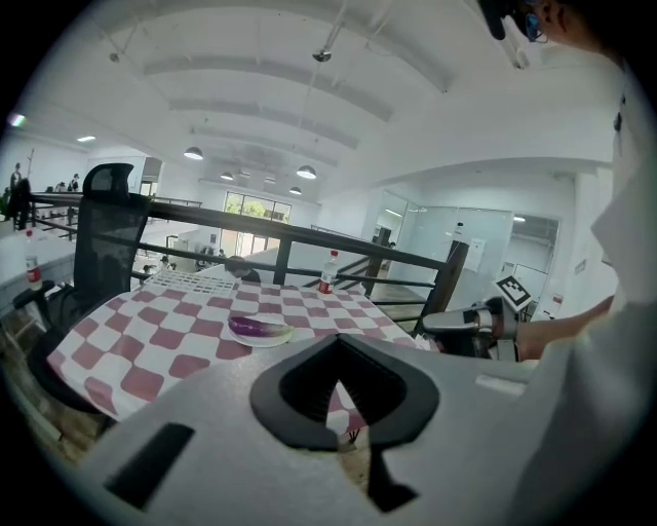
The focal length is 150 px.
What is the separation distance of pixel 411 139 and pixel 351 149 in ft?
8.05

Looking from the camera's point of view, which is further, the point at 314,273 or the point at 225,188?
the point at 225,188

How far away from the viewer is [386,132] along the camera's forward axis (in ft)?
8.95

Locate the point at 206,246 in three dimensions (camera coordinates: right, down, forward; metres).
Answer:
(-5.685, -0.709, 5.888)

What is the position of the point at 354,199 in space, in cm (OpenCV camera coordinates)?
(63.9, -180.5, 432.2)

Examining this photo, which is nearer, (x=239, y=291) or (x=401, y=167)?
(x=239, y=291)

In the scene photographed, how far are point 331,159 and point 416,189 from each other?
300.9 centimetres

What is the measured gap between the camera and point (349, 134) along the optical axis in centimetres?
352.9

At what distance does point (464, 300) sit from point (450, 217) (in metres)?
2.08

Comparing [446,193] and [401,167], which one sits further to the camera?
[446,193]

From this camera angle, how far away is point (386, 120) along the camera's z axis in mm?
2687

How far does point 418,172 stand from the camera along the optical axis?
6.555ft

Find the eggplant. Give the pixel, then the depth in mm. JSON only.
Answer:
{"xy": [257, 328], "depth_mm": 372}

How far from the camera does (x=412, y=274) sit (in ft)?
13.87

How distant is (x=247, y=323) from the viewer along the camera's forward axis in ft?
1.22

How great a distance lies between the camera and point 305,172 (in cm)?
372.8

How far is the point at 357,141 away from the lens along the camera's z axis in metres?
3.81

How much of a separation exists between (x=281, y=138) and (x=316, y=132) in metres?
1.20
